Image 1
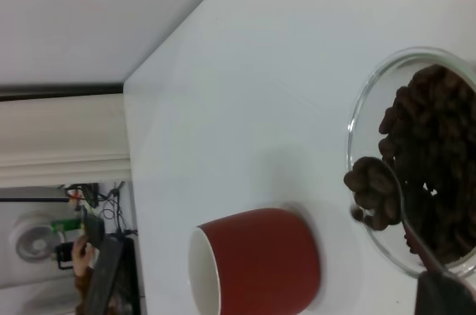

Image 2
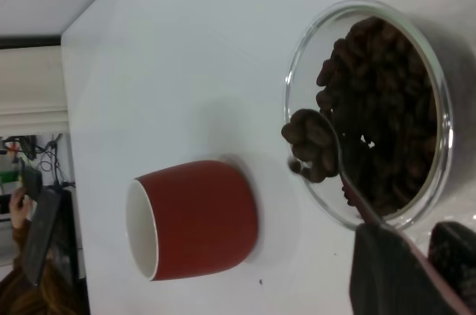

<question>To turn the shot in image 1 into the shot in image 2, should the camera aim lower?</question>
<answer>Yes.</answer>
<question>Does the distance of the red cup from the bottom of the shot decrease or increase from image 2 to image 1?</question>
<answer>Decrease.</answer>
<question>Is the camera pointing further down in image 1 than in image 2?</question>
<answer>No.</answer>
